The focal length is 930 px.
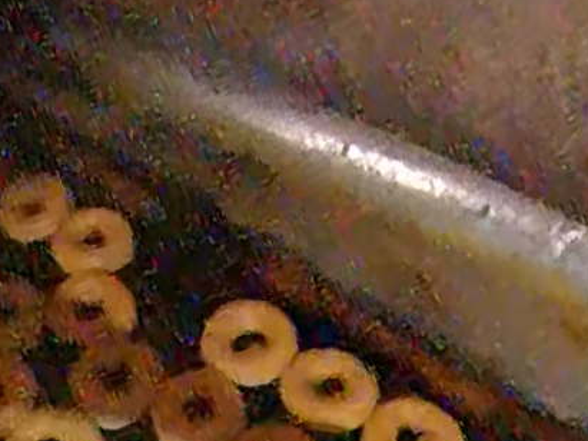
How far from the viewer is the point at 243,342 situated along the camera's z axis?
892 millimetres

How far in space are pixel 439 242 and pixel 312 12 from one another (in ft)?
0.83

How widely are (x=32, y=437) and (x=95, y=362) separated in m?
0.09

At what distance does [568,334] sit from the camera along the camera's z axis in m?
0.82

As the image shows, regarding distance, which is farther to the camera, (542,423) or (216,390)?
(216,390)

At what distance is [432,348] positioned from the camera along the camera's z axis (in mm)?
863

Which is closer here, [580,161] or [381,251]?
[580,161]

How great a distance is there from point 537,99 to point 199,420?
0.41 meters

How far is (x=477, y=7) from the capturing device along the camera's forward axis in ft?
2.29

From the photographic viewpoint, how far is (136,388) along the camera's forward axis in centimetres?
85.2

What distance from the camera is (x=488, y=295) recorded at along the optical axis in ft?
2.76

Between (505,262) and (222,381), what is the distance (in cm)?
28.6

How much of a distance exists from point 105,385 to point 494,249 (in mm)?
372

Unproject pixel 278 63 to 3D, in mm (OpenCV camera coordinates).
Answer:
(-14, -129, 767)

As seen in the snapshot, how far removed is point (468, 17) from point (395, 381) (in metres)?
0.34

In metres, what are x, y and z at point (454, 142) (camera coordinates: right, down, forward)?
(0.132, -0.065, 0.800)

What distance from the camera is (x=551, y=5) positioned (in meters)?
0.70

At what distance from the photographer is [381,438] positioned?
83.9cm

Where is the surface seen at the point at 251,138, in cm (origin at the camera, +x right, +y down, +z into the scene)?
(-4.0, -7.4, 83.2)

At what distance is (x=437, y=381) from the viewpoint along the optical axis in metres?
0.85
